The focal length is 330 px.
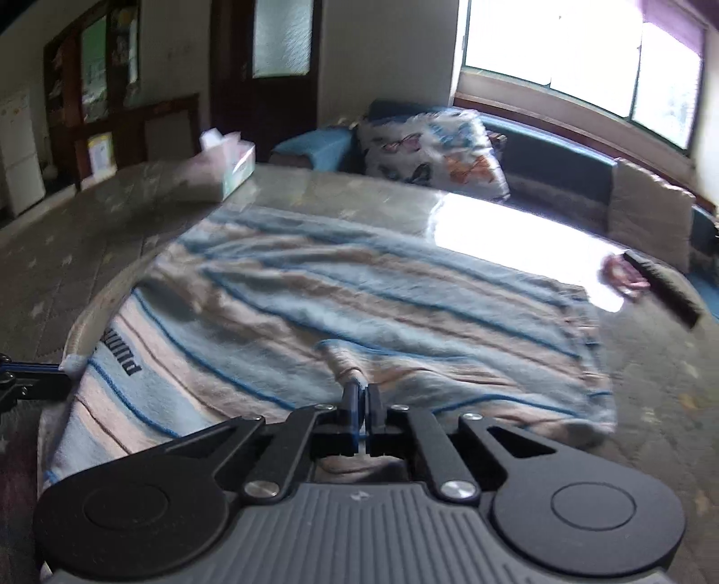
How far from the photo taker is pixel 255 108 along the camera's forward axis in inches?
77.65

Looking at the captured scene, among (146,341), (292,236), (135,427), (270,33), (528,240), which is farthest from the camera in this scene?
(270,33)

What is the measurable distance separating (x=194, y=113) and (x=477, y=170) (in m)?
2.045

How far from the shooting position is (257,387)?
0.191 m

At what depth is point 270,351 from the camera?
0.707ft

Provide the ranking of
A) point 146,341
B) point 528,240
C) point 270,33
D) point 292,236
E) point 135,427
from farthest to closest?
1. point 270,33
2. point 528,240
3. point 292,236
4. point 146,341
5. point 135,427

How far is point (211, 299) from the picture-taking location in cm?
24.2

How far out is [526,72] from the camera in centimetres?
174.3

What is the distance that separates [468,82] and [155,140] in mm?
2483

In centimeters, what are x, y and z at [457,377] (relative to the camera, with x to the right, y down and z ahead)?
(6.1, 4.1, 20.0)

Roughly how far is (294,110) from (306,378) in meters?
2.218

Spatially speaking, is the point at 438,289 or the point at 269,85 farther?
the point at 269,85

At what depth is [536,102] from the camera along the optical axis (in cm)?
174.3

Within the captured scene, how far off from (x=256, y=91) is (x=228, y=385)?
2.446 meters

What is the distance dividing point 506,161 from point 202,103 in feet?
6.848

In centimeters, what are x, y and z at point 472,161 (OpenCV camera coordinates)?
(49.0, -66.0, 129.2)

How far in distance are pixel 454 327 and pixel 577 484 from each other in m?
0.195

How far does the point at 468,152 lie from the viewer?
4.269 feet

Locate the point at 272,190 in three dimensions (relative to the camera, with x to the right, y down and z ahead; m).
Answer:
(-0.125, -0.174, 0.443)

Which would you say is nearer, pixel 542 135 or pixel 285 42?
pixel 542 135

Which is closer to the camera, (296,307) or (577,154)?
(296,307)

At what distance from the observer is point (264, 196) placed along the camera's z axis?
1.389 ft

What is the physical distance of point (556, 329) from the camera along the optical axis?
0.247 m
